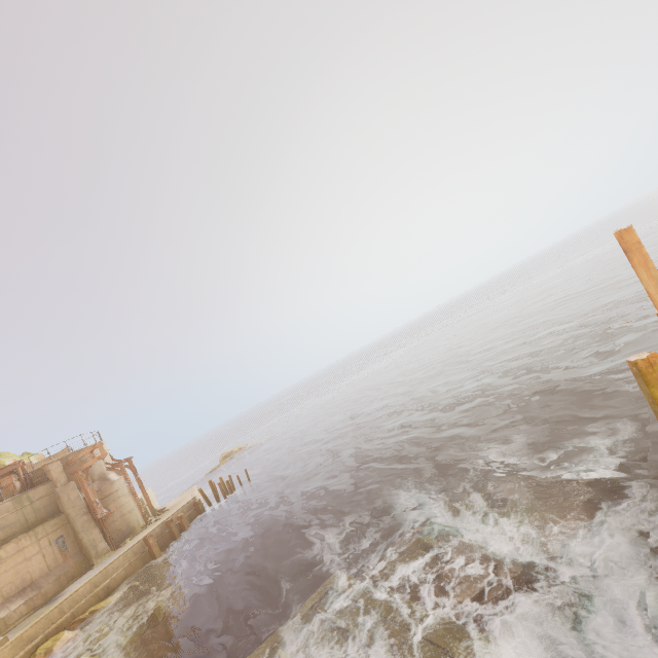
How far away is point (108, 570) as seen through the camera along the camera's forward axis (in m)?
18.6

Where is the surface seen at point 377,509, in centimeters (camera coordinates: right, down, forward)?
(210, 775, 1412)

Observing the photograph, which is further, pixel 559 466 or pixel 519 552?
pixel 559 466

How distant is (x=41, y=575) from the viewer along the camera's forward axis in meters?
18.3

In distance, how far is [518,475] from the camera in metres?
11.3

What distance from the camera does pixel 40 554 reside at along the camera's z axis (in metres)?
18.6

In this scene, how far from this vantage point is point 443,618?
22.4 feet

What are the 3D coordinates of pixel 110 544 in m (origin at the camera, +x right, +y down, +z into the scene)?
(-14.10, 13.90, 21.23)

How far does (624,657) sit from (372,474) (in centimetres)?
1321

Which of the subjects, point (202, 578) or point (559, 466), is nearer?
point (559, 466)

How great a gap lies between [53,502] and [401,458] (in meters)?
21.5

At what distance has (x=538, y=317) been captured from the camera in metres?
36.1

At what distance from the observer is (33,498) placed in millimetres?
19719

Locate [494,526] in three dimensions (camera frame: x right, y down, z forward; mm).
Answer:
(4463, 5353, 8898)

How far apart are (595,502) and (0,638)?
23.9 m

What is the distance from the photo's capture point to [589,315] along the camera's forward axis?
26125 mm

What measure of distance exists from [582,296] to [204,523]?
135 ft

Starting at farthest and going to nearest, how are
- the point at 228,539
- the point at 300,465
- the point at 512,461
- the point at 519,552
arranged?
1. the point at 300,465
2. the point at 228,539
3. the point at 512,461
4. the point at 519,552

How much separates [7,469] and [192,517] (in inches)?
465

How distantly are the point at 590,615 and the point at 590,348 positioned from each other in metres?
17.4

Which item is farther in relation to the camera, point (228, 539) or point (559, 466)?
point (228, 539)

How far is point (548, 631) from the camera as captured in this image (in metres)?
6.06

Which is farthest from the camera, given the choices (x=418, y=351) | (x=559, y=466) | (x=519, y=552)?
(x=418, y=351)
